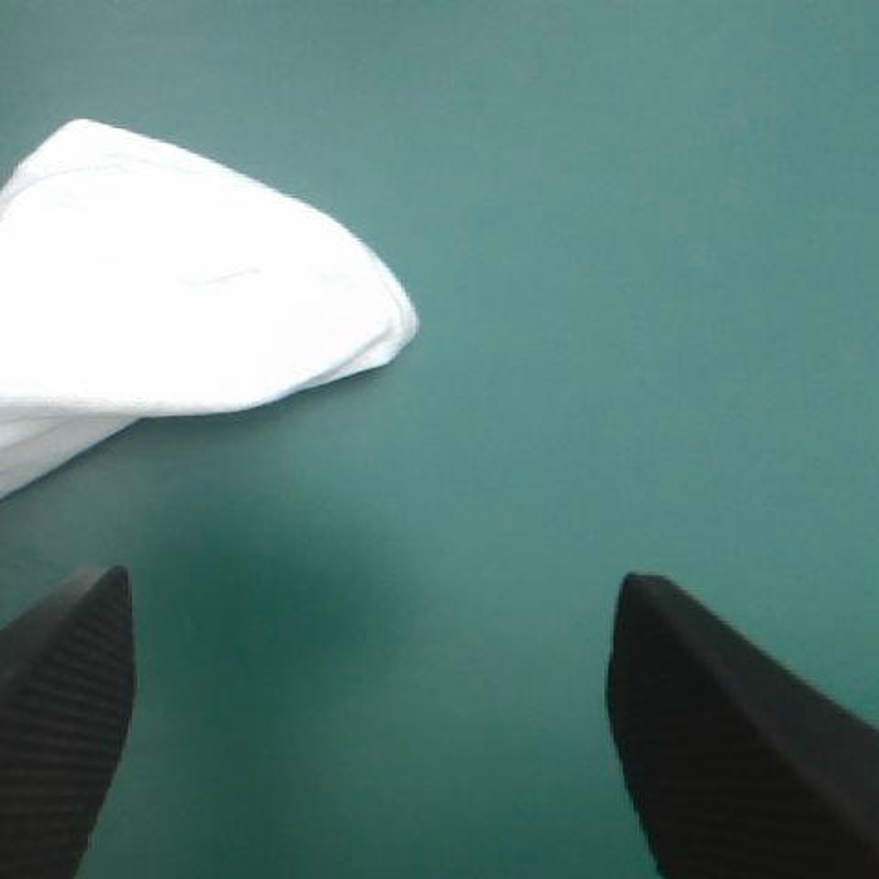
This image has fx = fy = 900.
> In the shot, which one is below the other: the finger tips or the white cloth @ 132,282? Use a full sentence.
The finger tips appear below the white cloth @ 132,282 in the shot.
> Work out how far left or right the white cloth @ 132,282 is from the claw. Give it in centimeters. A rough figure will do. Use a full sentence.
For the fingers to line up with the white cloth @ 132,282, the hand should shift 6 centimeters left.
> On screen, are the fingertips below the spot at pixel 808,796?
No.
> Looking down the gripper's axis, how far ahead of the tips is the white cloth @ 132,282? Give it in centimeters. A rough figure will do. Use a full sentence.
Only counting the approach direction, the white cloth @ 132,282 is forward of the fingertip plane by 12 centimeters.
